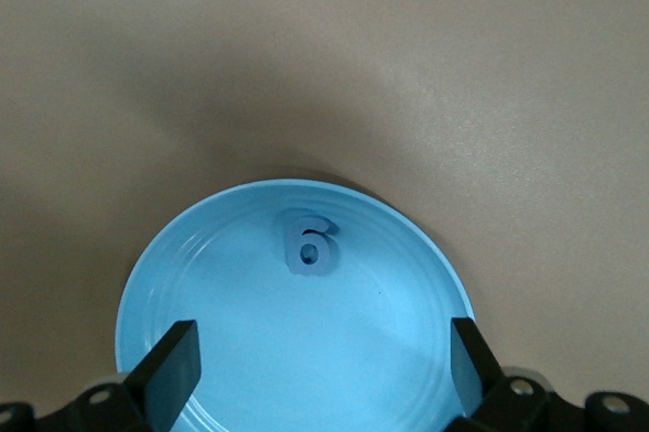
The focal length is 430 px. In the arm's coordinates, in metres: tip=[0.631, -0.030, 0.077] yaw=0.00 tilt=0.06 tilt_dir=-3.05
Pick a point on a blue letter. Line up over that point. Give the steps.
Blue letter: pixel (309, 243)
Going straight down, the gripper lands at: (341, 258)
Error right in the picture ~ -0.017 m
Error up in the picture ~ 0.011 m
Picture right, in the arm's axes = (cos(yaw), sin(yaw)) = (cos(0.00), sin(0.00)) = (1.000, 0.000)
Picture up, in the arm's axes = (-sin(yaw), cos(yaw)) = (0.000, 1.000)
Move = error right * picture right + error up * picture up = -0.017 * (1.000, 0.000) + 0.011 * (0.000, 1.000) = (-0.017, 0.011) m
New position = tip + move = (0.631, -0.030) + (-0.017, 0.011) = (0.614, -0.019) m
Distance to move = sqrt((-0.017)**2 + 0.011**2) = 0.02025 m
Lined up before the move (within 0.02 m)? 0.02025 >= 0.02, so no
